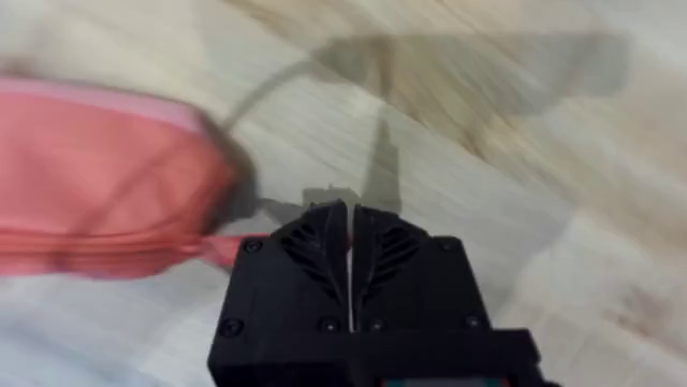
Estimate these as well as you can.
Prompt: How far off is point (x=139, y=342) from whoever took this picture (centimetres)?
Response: 25.4cm

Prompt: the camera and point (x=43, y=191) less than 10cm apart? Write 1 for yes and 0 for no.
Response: 0

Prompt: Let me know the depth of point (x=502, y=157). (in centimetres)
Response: 21.8cm

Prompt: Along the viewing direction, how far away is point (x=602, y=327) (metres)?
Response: 0.244m

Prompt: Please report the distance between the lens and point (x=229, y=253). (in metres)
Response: 0.230m

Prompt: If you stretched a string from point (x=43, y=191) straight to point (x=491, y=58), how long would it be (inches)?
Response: 9.6in

